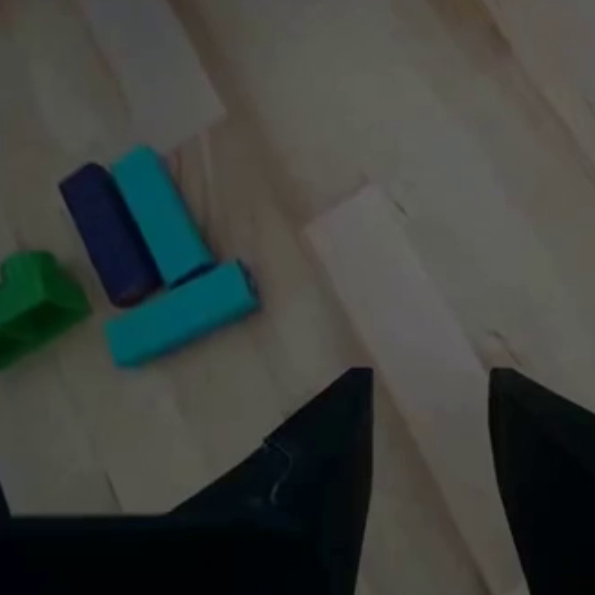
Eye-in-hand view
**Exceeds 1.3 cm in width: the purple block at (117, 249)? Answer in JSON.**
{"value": true}

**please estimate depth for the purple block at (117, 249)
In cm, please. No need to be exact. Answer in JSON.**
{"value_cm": 29}

